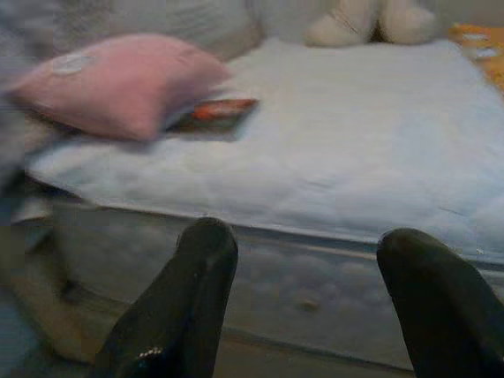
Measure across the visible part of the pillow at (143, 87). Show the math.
True size ≈ 38.4 cm
Edge pixels: (13, 87), (215, 87)
Apparent size = 215 - 13 = 202 px
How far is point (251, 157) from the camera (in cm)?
57.8
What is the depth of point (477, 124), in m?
0.605
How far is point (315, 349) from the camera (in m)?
0.614
